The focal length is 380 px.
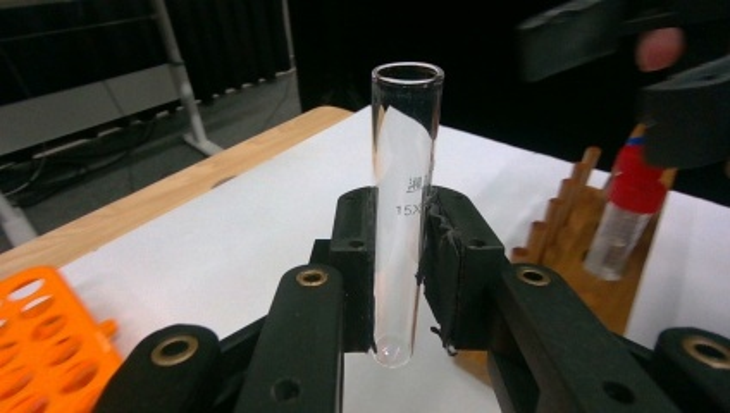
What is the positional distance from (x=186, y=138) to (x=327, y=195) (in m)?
1.664

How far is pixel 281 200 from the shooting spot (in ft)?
1.261

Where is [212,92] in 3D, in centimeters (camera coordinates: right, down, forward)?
(-90.4, -68.3, 220.5)

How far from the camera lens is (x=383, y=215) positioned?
81mm

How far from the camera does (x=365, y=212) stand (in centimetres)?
8.5

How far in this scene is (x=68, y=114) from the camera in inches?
53.82

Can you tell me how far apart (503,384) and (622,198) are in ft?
0.451

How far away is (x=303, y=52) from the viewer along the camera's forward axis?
1395mm

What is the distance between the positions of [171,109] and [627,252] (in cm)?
229.7

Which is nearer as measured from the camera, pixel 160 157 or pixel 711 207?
pixel 711 207

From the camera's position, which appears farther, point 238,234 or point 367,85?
point 367,85

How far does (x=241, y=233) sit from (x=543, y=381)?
1.062 feet

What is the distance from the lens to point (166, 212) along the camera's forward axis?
0.369 metres

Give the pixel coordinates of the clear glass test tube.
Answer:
(405, 181)

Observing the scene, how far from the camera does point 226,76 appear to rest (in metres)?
2.229

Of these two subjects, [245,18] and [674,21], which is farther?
[245,18]

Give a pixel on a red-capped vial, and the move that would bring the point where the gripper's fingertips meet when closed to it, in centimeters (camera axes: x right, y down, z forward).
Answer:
(627, 202), offset (10.7, -1.0, 5.2)

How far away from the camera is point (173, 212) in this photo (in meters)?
0.369

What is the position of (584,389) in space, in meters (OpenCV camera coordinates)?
(0.027, 0.023, 0.046)
